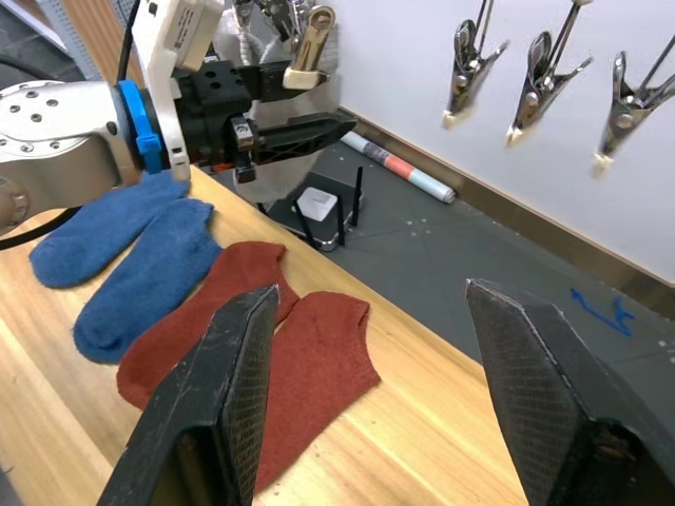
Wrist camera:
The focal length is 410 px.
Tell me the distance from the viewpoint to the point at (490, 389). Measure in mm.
93 mm
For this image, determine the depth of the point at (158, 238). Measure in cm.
40.9 cm
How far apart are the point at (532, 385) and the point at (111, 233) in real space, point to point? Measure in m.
0.441 m
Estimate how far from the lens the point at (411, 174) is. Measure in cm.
123.8 cm
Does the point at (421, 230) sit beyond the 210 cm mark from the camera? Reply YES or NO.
NO
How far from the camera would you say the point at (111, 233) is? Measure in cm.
42.0 cm
